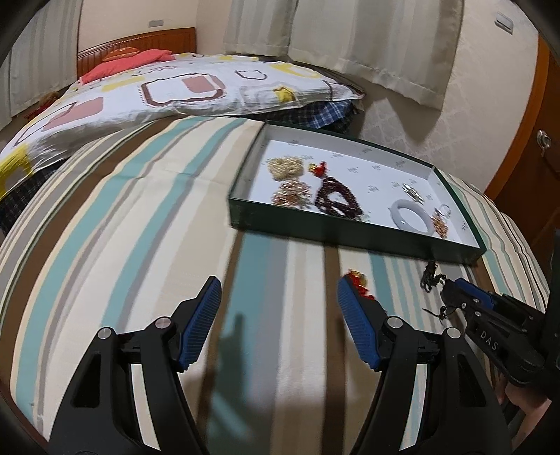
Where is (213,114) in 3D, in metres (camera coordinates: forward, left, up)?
(0.525, 0.186, 0.309)

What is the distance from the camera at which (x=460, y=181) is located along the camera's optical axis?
471 mm

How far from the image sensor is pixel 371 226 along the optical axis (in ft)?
0.60

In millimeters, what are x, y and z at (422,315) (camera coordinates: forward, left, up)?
(162, -138, -87)

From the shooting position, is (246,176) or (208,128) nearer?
(246,176)

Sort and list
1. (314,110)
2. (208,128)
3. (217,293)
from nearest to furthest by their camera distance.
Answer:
(217,293)
(208,128)
(314,110)

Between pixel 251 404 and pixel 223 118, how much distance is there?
51.5 cm

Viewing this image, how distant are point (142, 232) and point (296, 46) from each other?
4.188 ft

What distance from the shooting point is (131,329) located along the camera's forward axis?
0.394ft

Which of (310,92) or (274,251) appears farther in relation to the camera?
(310,92)

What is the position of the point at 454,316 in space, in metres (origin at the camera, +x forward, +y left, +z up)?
(0.161, -0.190, -0.099)

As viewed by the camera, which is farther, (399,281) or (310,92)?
(310,92)

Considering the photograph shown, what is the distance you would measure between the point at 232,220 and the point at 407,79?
2.969 feet

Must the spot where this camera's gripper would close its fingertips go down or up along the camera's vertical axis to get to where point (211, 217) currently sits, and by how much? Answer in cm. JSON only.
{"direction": "up", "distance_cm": 4.3}

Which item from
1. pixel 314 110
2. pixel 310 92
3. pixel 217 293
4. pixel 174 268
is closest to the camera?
pixel 217 293

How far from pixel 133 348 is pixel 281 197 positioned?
0.656 feet

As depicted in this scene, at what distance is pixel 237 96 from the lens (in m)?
0.57

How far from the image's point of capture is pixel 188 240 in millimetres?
187

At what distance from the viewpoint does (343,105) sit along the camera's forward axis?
2.561 feet

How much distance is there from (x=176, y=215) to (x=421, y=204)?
0.35m

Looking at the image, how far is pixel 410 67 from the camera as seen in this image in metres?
0.56

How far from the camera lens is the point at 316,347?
0.14m

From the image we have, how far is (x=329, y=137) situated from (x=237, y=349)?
0.33 meters

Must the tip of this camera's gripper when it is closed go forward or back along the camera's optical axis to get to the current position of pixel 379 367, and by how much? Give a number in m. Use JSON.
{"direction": "back", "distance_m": 0.073}

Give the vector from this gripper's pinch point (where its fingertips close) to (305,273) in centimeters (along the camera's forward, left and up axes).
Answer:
(5.2, -2.2, -0.6)

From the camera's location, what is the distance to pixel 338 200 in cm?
25.8

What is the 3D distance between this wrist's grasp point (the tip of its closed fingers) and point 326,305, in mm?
58
